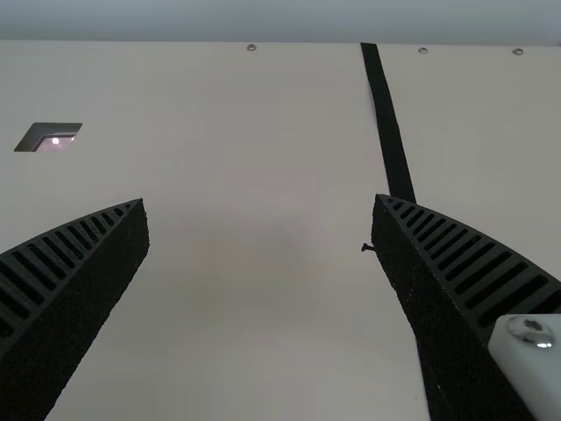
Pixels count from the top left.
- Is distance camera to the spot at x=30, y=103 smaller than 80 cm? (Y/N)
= Y
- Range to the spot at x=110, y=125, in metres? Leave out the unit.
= 0.419
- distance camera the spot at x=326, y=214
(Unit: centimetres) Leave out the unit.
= 33.5
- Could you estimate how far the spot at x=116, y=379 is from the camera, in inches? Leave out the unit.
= 9.8
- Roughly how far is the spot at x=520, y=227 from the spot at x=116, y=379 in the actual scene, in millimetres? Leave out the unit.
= 371
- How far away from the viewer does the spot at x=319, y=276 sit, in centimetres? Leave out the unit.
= 29.6
